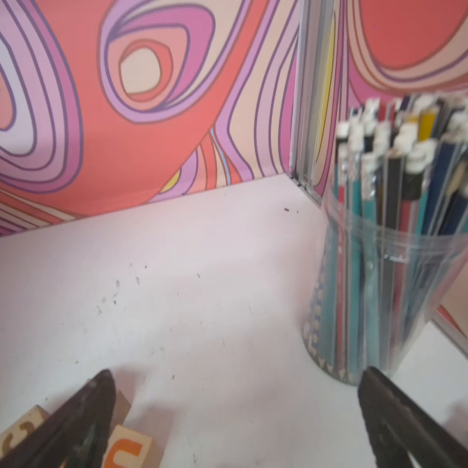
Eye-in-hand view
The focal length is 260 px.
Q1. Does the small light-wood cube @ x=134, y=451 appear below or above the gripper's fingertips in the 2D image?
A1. Below

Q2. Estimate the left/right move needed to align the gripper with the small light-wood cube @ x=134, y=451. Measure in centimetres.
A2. Left by 7.1 centimetres

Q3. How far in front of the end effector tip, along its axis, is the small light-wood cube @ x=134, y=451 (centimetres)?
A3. 3.1 centimetres

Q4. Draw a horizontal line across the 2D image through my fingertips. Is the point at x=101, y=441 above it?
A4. No

